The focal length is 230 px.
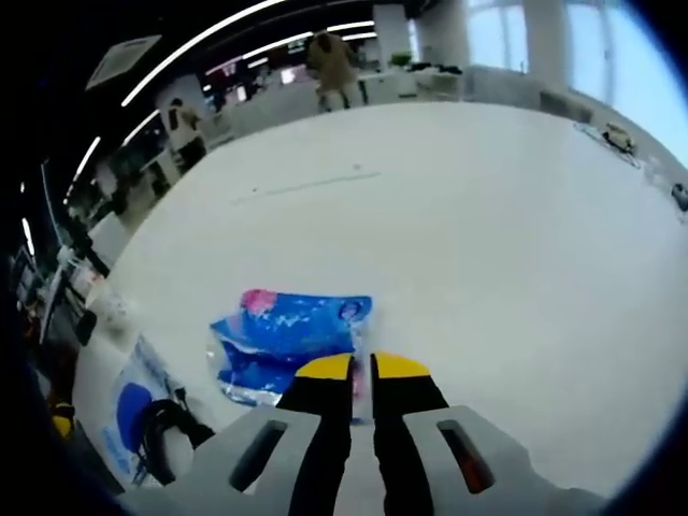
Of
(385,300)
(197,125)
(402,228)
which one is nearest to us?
(385,300)

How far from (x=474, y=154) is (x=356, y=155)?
0.23 metres

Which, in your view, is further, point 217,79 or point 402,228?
point 217,79

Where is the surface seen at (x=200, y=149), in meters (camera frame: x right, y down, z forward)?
(-2.170, -1.424, 2.415)

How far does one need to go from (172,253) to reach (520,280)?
51.2 cm

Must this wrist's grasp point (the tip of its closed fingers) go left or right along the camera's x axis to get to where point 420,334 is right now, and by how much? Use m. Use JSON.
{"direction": "right", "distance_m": 0.040}

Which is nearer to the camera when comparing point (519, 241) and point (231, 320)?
point (231, 320)

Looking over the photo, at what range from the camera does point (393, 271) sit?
21.4cm

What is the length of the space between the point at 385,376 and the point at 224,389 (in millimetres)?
163

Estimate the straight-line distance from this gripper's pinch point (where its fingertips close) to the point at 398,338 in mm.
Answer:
49

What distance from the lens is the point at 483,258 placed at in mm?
204

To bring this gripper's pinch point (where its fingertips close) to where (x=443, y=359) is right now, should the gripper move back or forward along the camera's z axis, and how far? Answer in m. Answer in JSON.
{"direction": "forward", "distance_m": 0.021}

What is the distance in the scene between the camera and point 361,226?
26.7 centimetres

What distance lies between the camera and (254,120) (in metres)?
2.63

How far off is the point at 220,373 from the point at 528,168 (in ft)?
1.74

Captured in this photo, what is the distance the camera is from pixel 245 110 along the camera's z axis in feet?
8.13

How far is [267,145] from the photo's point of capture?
24.27 inches

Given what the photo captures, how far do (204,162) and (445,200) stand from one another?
0.90 meters

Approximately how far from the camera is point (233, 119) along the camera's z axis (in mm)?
2269

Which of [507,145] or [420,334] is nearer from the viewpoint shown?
[420,334]

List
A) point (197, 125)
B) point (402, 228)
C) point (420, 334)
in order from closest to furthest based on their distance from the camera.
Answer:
1. point (420, 334)
2. point (402, 228)
3. point (197, 125)

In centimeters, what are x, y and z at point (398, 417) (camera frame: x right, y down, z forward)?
(1.4, 5.5, 6.0)

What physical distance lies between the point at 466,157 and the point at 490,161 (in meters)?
0.05

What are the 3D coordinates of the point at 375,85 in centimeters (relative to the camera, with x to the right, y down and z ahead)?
(25.6, -211.3, 233.2)

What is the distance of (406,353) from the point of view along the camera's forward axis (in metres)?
0.16

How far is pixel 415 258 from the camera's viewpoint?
220 mm

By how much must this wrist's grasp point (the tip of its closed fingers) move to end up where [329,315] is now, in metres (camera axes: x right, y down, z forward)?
(-0.032, -0.004, 0.052)
